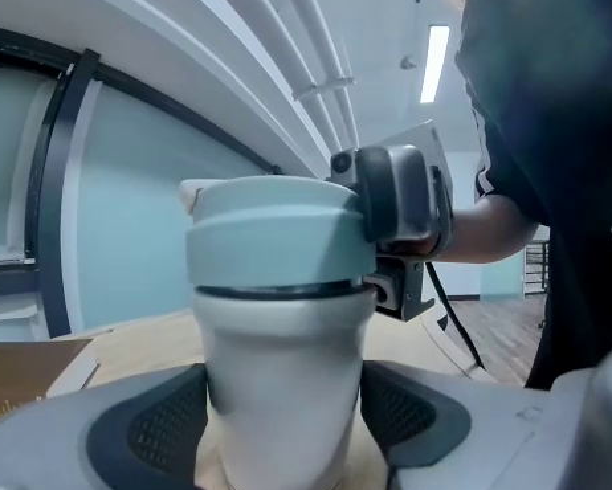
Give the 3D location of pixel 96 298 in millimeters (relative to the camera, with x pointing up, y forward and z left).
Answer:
(-189, 526, 830)

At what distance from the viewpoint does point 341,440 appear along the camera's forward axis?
6.9 centimetres

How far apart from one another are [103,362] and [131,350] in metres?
0.062

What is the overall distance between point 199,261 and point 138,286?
3.252 ft

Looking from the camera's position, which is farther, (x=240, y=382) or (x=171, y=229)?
(x=171, y=229)

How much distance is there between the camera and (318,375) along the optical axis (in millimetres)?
60

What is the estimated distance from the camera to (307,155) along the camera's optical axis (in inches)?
85.22

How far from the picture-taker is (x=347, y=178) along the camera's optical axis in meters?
0.180

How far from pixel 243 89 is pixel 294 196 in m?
1.391

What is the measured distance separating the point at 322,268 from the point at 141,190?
1.097 metres

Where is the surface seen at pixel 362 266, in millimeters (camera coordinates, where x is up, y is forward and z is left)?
(-7, 69, -20)

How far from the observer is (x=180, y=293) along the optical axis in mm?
936

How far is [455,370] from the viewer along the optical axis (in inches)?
9.18

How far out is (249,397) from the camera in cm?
5.8

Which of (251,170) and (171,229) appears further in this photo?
(251,170)

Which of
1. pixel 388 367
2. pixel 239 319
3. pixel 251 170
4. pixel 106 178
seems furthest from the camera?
pixel 251 170

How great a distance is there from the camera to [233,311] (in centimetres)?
5.6

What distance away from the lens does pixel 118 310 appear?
608mm

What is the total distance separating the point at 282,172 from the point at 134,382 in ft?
7.466

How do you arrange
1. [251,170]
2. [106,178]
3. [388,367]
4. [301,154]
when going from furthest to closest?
[301,154], [251,170], [106,178], [388,367]

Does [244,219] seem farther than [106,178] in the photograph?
No

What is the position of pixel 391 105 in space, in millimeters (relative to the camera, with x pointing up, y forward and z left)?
(2256, 2865, -1397)

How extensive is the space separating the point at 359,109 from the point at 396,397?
3.826m
